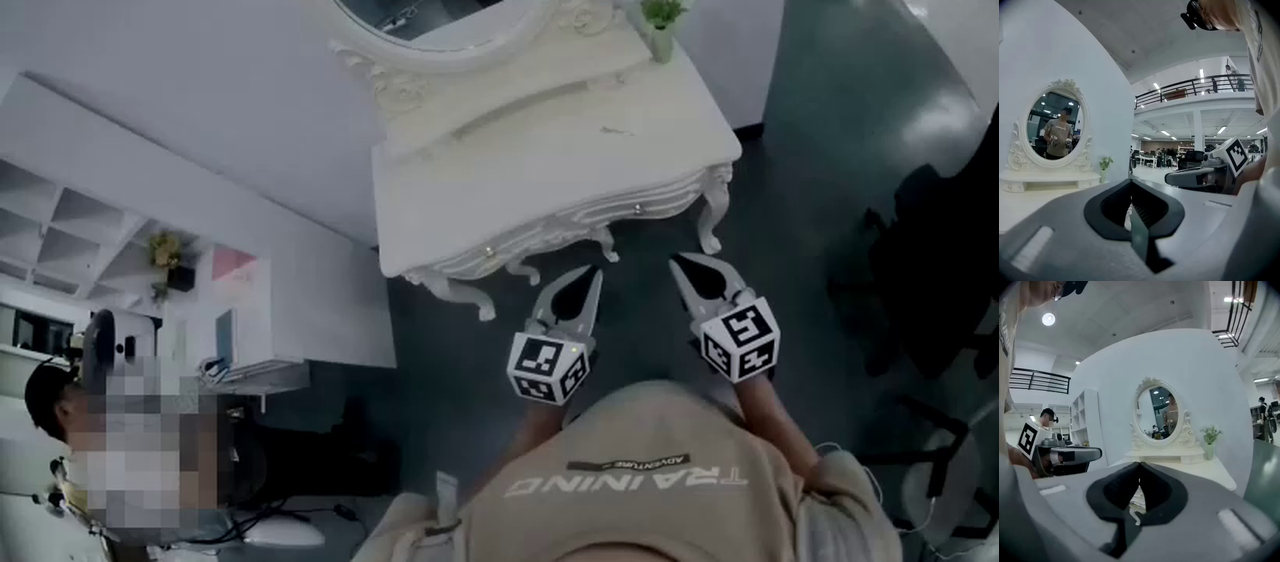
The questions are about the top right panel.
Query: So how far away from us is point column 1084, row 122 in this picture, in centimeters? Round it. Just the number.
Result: 64
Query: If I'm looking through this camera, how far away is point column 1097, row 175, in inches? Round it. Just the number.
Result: 25
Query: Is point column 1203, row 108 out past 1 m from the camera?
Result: yep
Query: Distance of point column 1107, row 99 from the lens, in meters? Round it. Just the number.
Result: 0.83
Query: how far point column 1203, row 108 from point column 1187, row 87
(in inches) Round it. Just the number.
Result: 49
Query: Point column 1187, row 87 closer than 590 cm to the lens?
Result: yep
